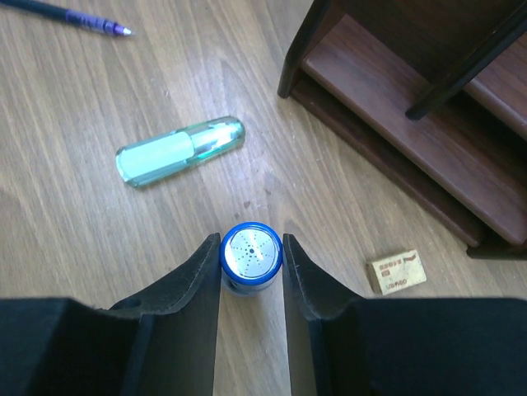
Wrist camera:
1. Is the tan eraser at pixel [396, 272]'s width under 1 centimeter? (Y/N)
N
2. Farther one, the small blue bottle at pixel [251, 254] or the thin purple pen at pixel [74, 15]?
the thin purple pen
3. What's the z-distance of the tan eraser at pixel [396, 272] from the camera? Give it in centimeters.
around 20.8 centimeters
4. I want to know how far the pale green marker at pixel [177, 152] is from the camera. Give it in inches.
around 8.2 inches
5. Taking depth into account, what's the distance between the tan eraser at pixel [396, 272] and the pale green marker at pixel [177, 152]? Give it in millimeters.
around 161 millimeters
